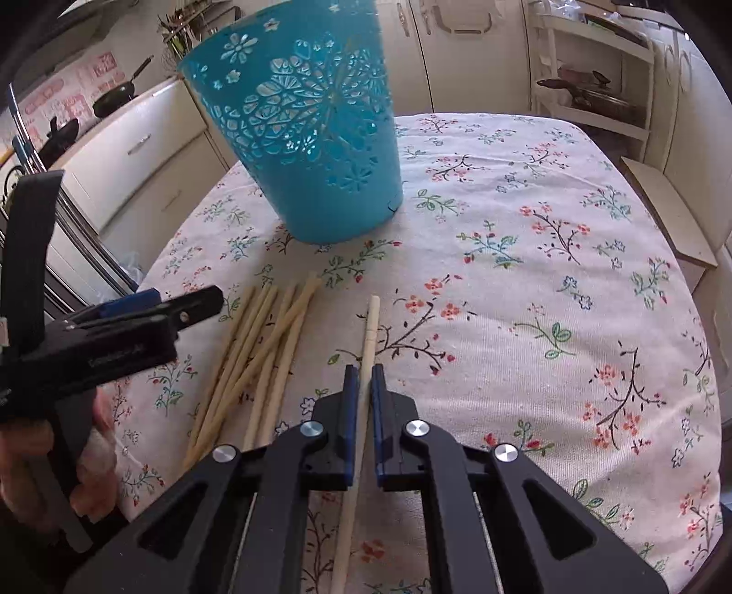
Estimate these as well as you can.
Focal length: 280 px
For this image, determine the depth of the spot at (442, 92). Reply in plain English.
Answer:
Looks like 75.2cm.
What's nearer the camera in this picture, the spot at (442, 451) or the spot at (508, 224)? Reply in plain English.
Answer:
The spot at (442, 451), it seems.
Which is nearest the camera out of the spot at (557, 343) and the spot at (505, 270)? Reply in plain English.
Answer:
The spot at (557, 343) is the nearer one.
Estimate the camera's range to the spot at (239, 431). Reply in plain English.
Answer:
The camera is 12.7cm from the spot at (239, 431).
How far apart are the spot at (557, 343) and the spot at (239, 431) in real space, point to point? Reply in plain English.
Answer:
I'd say 16.6cm.
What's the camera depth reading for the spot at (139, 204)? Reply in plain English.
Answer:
Depth: 83.0cm.
